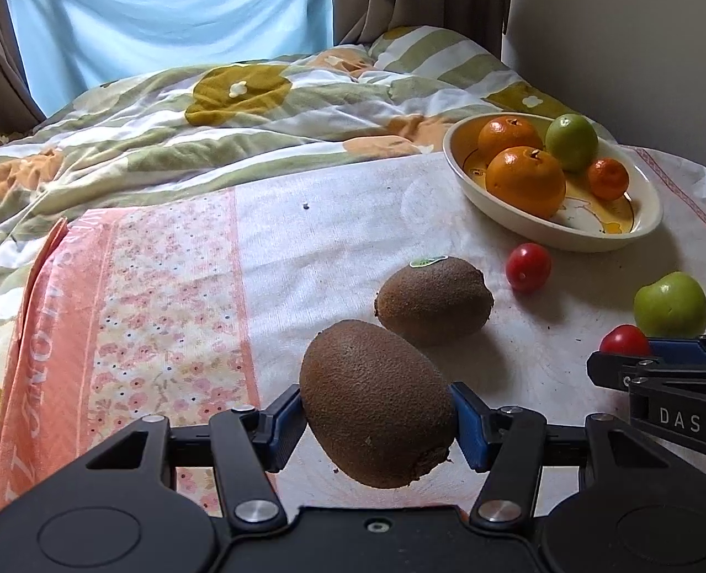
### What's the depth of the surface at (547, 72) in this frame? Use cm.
111.1 centimetres

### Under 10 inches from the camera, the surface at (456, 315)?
yes

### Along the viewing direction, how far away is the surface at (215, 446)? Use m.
0.086 metres

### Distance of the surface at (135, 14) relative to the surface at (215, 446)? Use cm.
157.2 centimetres

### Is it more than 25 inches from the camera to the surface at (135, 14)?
yes

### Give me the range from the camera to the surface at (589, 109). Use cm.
100.0 centimetres

